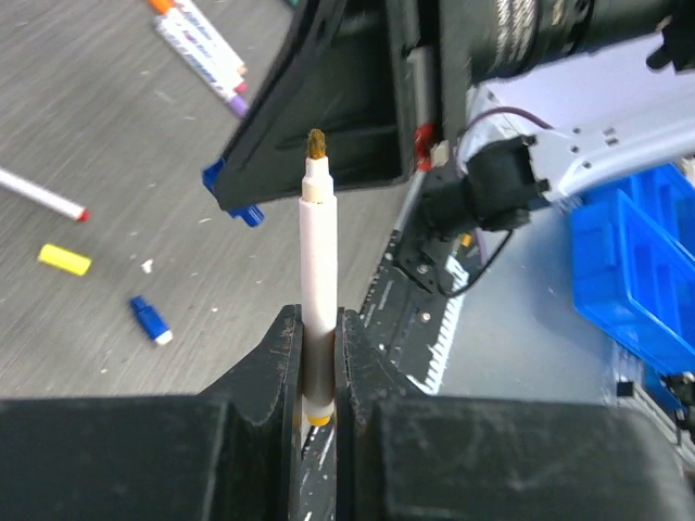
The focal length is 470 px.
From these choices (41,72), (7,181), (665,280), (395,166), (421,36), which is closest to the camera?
(421,36)

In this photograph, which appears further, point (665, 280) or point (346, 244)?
point (665, 280)

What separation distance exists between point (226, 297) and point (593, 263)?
611mm

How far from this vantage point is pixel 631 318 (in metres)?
0.739

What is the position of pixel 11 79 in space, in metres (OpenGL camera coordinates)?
(-0.241, 0.130, -0.321)

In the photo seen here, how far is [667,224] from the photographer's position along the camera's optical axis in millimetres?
987

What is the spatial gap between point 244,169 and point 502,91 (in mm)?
690

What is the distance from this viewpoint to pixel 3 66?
1.049 feet

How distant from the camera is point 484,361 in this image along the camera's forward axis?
1.905ft

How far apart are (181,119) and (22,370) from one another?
23.4 cm

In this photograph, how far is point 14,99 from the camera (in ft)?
1.047

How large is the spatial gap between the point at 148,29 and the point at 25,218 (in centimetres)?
20.5

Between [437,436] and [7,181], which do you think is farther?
[7,181]

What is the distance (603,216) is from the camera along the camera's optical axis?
2.521 ft

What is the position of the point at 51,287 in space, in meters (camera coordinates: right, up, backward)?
(-0.201, -0.018, -0.305)

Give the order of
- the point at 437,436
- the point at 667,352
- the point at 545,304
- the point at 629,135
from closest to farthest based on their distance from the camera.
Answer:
the point at 437,436 → the point at 629,135 → the point at 545,304 → the point at 667,352

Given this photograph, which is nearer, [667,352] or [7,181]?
[7,181]

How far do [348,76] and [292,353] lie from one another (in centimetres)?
11.7

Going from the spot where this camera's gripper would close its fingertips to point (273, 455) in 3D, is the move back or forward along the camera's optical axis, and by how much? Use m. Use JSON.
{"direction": "back", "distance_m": 0.101}

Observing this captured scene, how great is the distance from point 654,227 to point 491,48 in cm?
80.4

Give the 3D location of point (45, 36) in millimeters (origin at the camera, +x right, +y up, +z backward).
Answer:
(-231, 172, -344)

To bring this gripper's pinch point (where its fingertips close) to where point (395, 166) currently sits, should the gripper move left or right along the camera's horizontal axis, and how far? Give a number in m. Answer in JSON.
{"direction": "right", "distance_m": 0.030}

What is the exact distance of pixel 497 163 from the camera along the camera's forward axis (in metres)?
0.480

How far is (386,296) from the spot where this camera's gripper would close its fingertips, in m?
0.358

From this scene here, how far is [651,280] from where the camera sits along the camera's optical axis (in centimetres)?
85.0

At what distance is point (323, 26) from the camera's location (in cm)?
16.0

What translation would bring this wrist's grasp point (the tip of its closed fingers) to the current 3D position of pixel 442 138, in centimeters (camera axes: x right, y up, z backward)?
(4.7, 6.6, -3.5)
